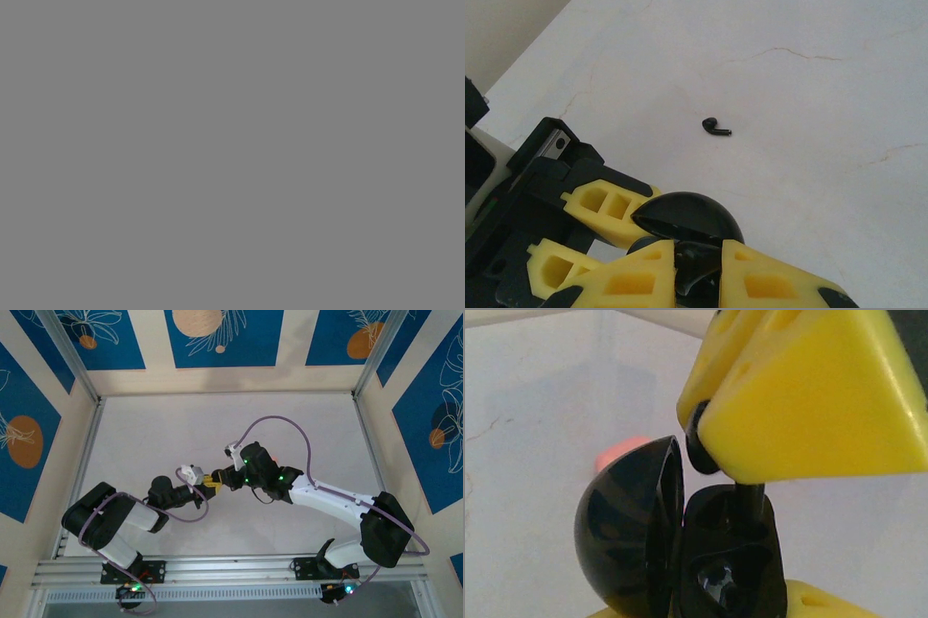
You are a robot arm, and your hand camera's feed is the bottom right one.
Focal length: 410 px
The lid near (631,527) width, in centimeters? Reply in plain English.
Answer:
Measured across, the lid near (631,527) comes to 2.0 centimeters.
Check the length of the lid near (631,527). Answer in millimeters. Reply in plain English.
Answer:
The estimate for the length of the lid near (631,527) is 30 millimeters.
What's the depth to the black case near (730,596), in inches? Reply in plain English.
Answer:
In camera coordinates, the black case near (730,596) has a depth of 3.0 inches.
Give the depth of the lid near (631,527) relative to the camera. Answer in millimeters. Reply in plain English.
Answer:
Along the camera's viewing axis, the lid near (631,527) is 65 millimeters out.
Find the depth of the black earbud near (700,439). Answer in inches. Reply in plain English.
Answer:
From the lens, the black earbud near (700,439) is about 3.1 inches away.
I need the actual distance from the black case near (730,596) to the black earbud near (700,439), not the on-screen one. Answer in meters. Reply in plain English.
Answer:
A straight line from the black case near (730,596) to the black earbud near (700,439) would be 0.030 meters long.
